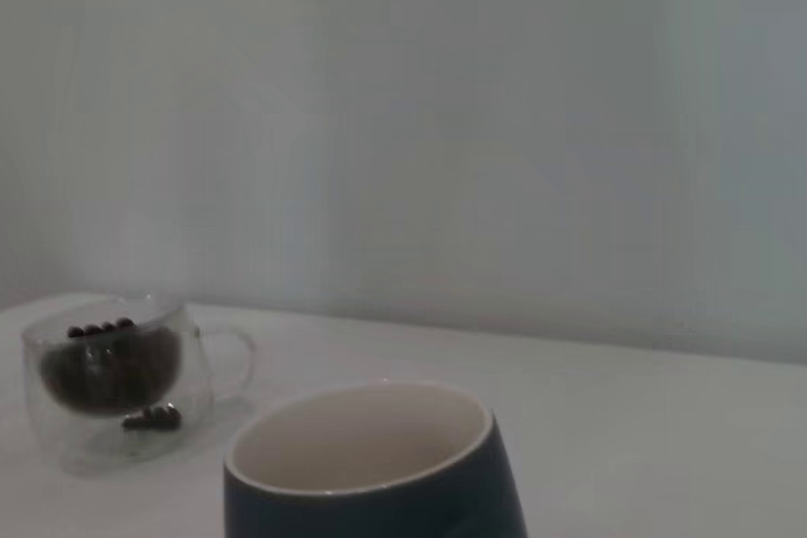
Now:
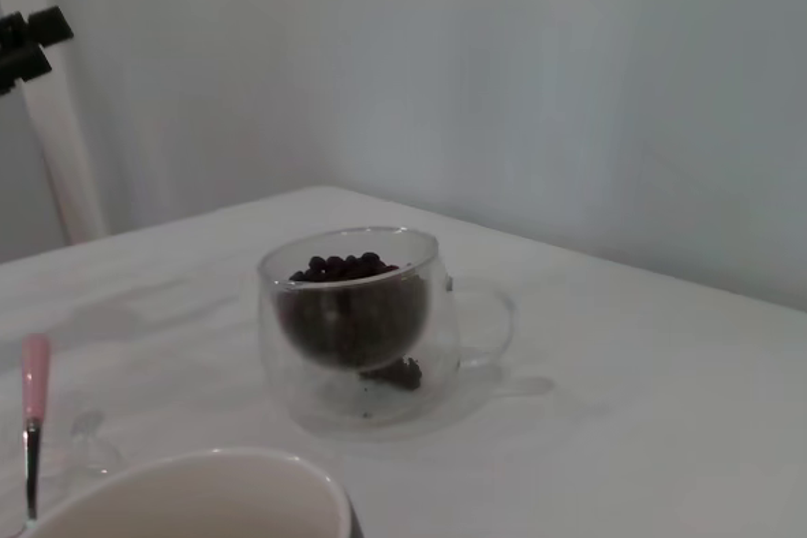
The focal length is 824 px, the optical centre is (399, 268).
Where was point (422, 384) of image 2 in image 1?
[182, 423]
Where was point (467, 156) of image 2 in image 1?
[207, 243]
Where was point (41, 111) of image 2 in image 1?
out of view
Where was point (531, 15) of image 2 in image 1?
[246, 121]
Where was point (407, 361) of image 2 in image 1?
[167, 409]
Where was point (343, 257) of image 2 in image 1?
[98, 324]
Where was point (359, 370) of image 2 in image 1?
[124, 418]
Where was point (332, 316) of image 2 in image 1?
[95, 369]
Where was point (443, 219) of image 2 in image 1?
[191, 303]
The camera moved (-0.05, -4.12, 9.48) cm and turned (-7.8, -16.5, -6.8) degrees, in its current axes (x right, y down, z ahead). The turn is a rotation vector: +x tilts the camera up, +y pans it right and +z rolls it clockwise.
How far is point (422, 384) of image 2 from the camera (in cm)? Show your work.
Same point in image 1: (182, 423)
Lens distortion: small
Without the rotation = (182, 423) rotated by (7.8, 16.5, 6.8) degrees = (416, 294)
Shift in y = 294 - 384 = -90 px
Pixels from centre = 294 - 268 = 26 px
Depth = (focal length × move down - pixels from centre × move ahead) / shift = (824 × (-4.12) - 26 × 9.48) / (-90) = (-3394.88 - 246.48) / (-90) = -3641.36 / (-90) = 40.5 cm
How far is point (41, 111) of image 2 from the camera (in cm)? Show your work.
Same point in image 1: out of view, so can't triangulate
Depth by eye ≈ 128.6 cm
